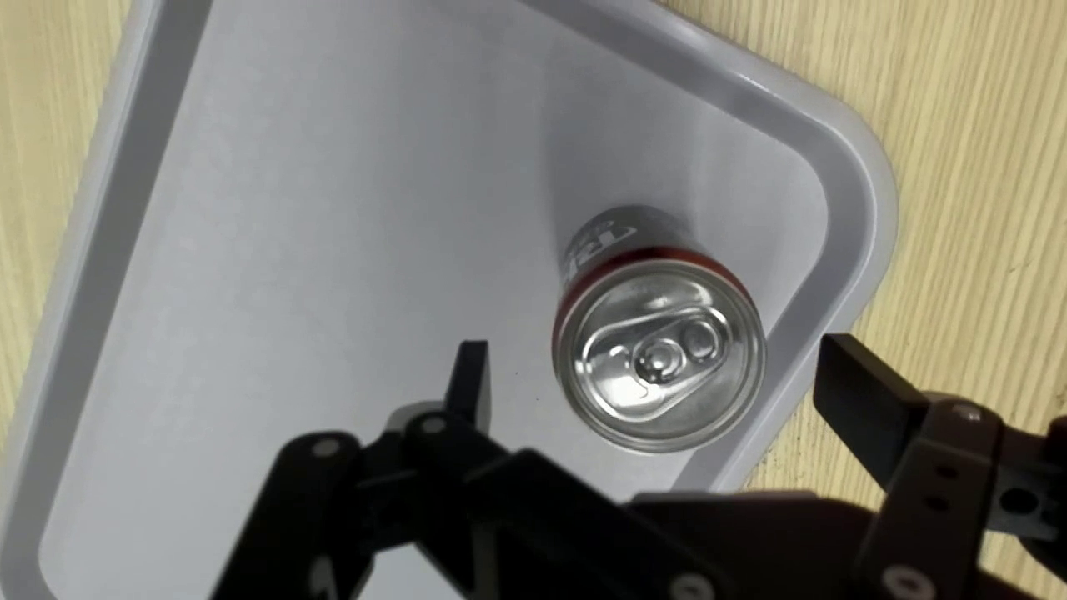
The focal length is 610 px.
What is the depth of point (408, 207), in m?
0.258
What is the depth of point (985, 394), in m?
0.261
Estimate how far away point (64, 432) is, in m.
0.294
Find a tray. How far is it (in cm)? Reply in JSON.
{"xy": [357, 159], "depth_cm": 25.4}
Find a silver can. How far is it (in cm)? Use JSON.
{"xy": [657, 330], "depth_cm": 15.5}
